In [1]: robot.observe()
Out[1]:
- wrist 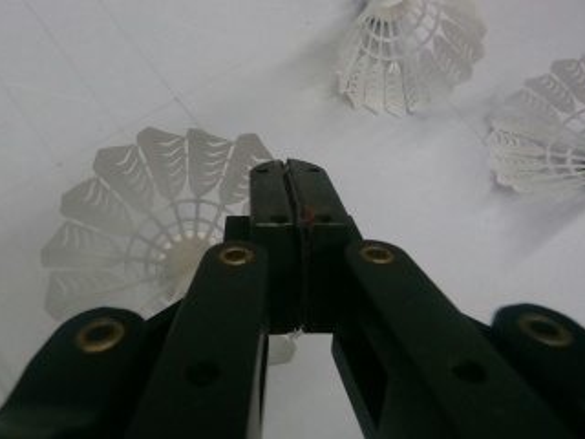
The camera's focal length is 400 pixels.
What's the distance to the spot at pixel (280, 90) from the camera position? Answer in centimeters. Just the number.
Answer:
20.0
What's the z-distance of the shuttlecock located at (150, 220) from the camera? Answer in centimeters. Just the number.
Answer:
16.0
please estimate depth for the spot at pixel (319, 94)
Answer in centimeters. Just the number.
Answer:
20.5
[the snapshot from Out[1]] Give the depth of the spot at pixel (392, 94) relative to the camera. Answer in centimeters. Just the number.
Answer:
21.3
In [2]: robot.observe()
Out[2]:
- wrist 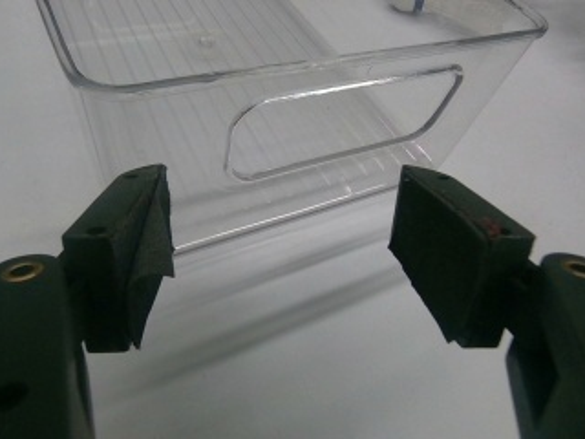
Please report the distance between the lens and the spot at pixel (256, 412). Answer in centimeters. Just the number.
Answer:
12.8
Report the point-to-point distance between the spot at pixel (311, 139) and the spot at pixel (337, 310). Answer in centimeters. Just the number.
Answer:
8.9
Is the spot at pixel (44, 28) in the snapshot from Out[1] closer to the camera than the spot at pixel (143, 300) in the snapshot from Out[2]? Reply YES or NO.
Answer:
NO
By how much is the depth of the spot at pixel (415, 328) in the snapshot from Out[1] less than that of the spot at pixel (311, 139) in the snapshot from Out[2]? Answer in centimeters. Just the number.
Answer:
13.9
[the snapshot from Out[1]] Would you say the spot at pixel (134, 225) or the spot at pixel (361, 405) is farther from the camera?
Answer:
spot at pixel (134, 225)
